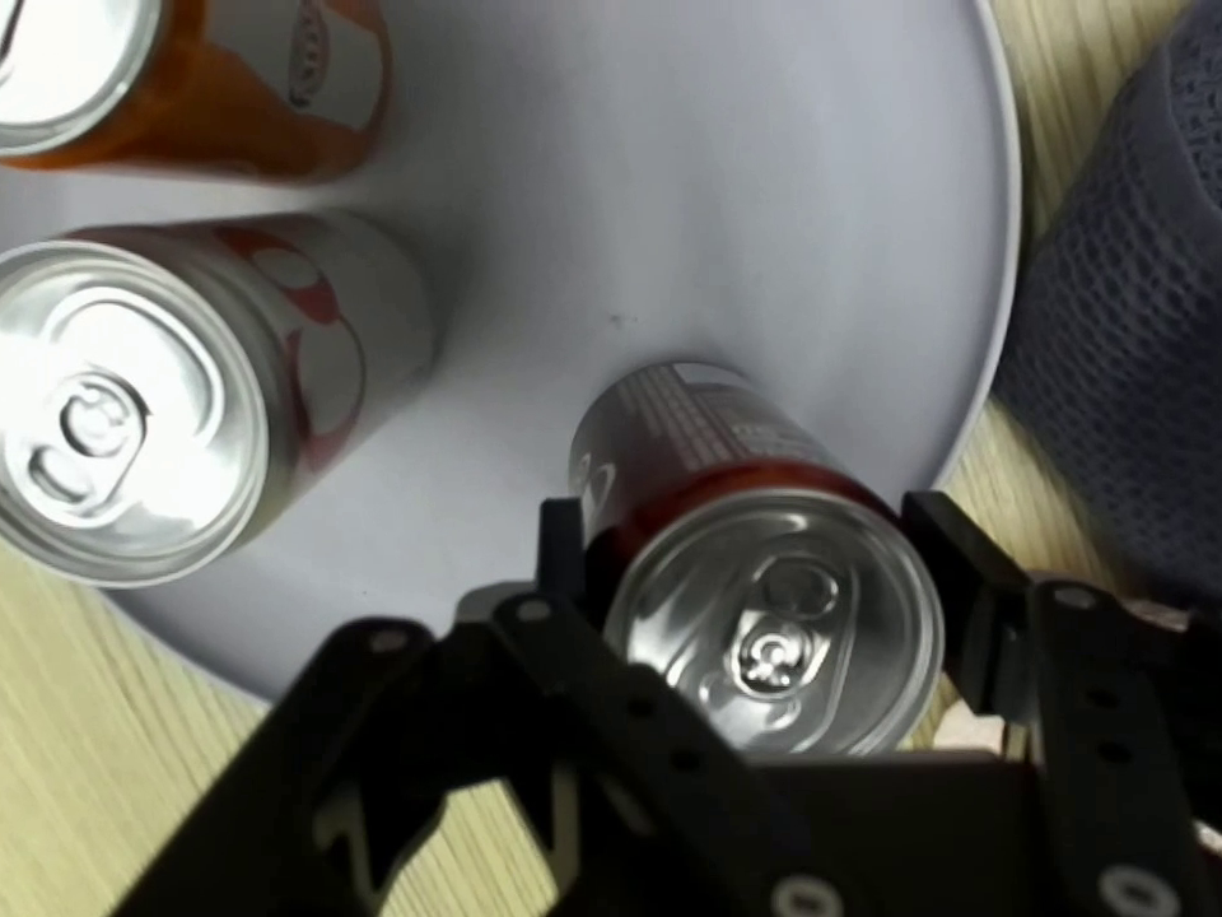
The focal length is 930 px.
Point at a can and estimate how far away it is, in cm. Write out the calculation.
Position in the image: (173, 364)
Endpoints: (172, 226), (194, 568)
Size in the image = sqrt((194 - 172)^2 + (568 - 226)^2) = 343 px
Actual size: about 5.3 cm
Distance = focal length * actual size / size in the image = 930 * 5.3 / 343 = 14.4 cm
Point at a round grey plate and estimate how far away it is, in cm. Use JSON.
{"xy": [699, 180], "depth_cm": 22.5}
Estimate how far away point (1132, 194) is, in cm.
18.0
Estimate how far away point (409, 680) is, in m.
0.111
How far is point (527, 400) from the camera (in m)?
0.243
